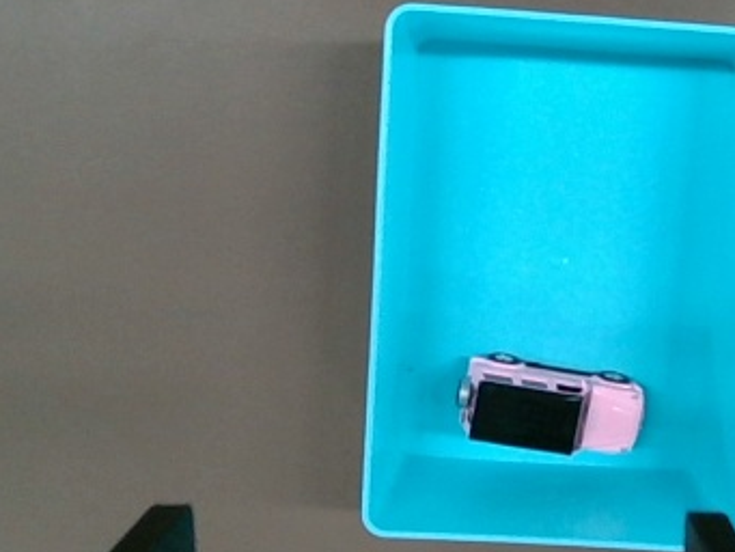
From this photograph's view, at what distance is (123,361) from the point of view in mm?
638

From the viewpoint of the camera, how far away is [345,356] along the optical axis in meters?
0.615

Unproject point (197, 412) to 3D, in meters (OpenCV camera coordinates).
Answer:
(-0.121, 0.098, 0.638)

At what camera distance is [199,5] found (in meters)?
0.581

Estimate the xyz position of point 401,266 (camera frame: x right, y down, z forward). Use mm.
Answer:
(25, -7, 577)

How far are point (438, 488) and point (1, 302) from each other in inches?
13.32

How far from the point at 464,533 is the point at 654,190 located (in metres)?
0.260

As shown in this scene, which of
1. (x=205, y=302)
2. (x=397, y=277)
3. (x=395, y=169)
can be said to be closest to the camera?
(x=395, y=169)

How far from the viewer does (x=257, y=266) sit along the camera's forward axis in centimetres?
61.1

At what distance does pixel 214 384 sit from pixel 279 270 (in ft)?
0.320

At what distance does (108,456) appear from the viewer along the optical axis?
65.4 cm

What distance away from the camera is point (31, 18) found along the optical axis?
59.9 cm

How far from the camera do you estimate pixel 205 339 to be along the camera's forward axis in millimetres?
626

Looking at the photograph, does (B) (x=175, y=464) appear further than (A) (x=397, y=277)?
Yes

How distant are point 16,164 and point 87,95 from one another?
0.071m

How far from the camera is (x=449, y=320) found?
0.596 meters

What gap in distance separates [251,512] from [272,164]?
0.845 feet

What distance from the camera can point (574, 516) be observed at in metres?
0.533

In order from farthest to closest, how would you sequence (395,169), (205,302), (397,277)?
(205,302) > (397,277) > (395,169)

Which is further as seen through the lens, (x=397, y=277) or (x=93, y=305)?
(x=93, y=305)

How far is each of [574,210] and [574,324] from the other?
0.082 m

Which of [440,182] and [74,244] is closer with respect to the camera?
[440,182]

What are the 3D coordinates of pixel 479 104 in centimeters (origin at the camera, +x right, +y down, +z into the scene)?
(7.7, -11.8, 56.4)
